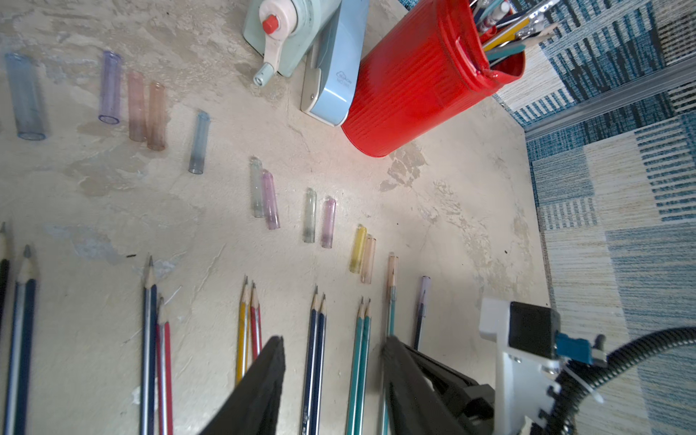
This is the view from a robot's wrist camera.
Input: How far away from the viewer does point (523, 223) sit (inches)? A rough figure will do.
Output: Roughly 22 in.
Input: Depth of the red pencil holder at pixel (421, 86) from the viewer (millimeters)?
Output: It's about 211 mm away.
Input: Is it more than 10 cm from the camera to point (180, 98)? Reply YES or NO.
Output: YES.
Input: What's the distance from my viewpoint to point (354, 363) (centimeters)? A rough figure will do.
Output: That's 24 cm.
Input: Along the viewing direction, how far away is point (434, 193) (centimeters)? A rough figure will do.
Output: The camera is 38 cm from point (434, 193).
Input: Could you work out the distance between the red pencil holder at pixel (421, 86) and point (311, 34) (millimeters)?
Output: ~102 mm
